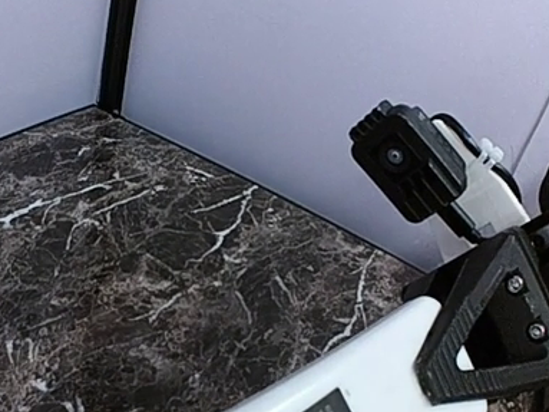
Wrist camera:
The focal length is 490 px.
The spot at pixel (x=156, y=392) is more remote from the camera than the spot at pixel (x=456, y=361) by 7.6 inches.
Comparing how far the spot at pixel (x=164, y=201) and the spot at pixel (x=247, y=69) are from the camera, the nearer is the spot at pixel (x=164, y=201).
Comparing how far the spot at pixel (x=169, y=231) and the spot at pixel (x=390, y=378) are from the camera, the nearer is the spot at pixel (x=390, y=378).
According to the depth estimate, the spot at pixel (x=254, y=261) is 20.1 inches from the camera.
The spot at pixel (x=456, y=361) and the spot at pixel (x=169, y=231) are 15.7 inches apart.
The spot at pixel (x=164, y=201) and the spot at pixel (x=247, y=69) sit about 9.4 inches from each other.
